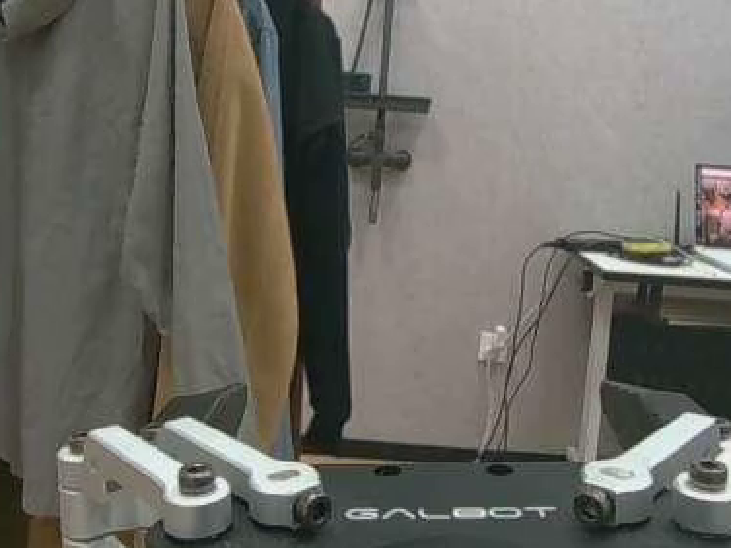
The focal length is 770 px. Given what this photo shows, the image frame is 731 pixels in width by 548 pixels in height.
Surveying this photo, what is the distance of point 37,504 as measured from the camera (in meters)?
0.84

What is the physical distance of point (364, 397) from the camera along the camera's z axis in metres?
2.43

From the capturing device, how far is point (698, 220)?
6.874 feet

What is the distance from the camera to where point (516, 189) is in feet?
7.65

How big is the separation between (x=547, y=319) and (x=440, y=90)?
776mm

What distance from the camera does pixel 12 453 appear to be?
87.9 centimetres

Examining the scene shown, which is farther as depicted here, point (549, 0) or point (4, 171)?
point (549, 0)

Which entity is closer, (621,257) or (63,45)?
(63,45)

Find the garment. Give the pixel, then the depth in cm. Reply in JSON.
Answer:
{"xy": [321, 193], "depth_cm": 113.4}

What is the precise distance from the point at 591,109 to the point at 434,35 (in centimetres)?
52.3

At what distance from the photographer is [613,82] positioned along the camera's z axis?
2258 mm

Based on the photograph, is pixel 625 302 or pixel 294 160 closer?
pixel 294 160

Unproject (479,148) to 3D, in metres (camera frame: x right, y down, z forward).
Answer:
(0.345, -0.381, 2.314)

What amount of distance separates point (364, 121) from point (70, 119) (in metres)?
1.53

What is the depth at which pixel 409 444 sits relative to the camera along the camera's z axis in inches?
98.39

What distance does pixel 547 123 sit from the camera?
2.29 metres

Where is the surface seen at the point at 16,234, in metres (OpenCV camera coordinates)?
(-0.378, -0.044, 0.841)

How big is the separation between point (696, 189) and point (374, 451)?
4.028ft
